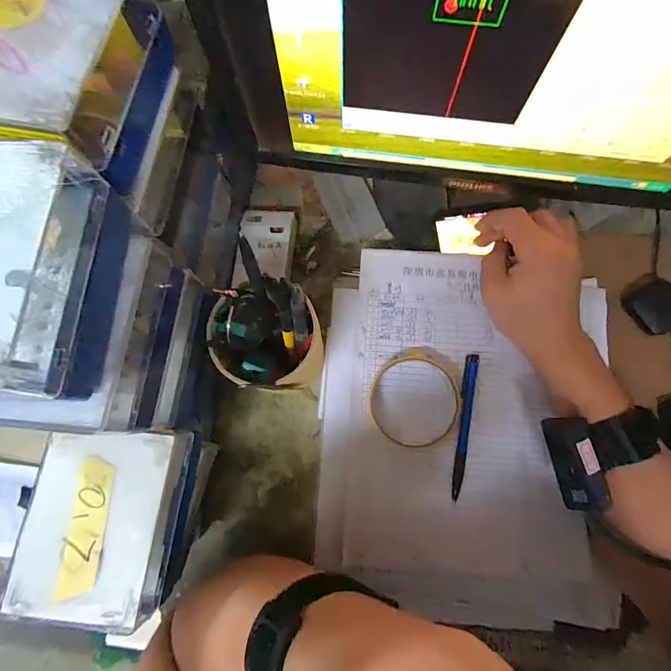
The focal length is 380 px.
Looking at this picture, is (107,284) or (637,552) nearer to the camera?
(107,284)

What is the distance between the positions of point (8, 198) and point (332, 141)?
253 mm

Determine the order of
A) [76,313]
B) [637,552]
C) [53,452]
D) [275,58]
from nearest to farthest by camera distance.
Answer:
1. [76,313]
2. [53,452]
3. [275,58]
4. [637,552]

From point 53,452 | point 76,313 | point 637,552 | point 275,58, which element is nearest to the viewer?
point 76,313

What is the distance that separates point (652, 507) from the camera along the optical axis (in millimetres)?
304

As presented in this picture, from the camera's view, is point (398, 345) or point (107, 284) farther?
point (398, 345)

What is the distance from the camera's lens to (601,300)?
1.306 feet

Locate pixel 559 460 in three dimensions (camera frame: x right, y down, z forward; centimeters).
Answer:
(17.8, 9.8, 30.8)

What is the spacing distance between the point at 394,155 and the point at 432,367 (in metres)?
0.203

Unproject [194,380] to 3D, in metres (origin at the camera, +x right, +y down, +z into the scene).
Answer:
(-0.113, 0.035, 0.313)

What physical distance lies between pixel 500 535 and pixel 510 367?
0.152m

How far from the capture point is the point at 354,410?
37.8cm

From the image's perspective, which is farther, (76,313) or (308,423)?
(308,423)

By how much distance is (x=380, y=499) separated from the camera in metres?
0.355

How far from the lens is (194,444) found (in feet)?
0.907

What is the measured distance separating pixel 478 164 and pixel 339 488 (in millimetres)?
320

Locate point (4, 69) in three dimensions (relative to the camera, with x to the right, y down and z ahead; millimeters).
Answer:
(-148, -120, 168)

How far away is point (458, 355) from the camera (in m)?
0.378

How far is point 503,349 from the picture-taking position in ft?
1.240

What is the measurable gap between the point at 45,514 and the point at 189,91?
27.8cm

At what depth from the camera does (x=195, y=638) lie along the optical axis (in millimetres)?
242

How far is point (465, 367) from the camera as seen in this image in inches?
14.78

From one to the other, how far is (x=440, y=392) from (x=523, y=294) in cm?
11.6
